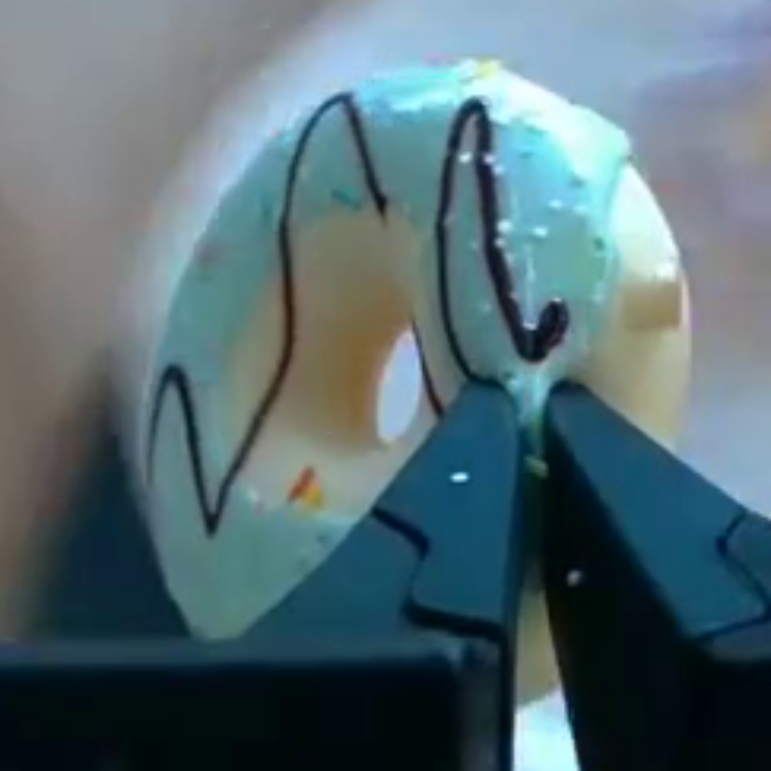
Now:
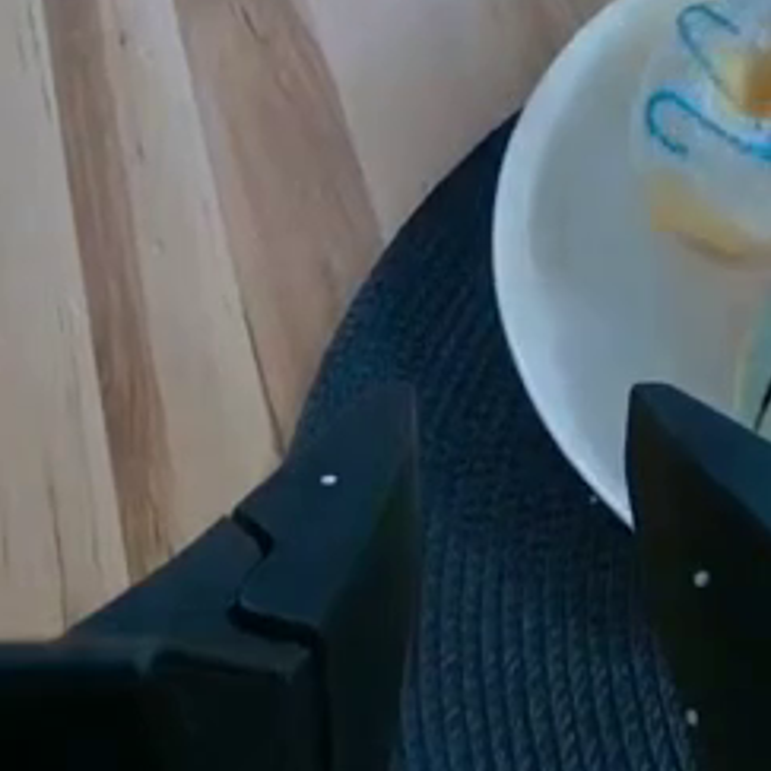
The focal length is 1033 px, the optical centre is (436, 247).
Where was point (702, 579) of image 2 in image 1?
on the gripper
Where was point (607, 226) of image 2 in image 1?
hidden
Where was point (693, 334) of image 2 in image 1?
hidden
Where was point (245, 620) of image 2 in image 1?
on the gripper
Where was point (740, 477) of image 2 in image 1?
on the gripper
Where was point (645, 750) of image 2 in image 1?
out of view
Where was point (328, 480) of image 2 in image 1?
on the gripper
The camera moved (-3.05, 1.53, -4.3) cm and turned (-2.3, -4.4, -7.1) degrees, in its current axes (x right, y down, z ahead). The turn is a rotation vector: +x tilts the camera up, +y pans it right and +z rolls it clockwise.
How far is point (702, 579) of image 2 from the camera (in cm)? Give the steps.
Match in image 1: it moves with the camera, so can't triangulate
Depth ≈ 8.3 cm
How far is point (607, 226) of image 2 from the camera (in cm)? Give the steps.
Match in image 1: hidden, so can't triangulate
Depth ≈ 27.4 cm
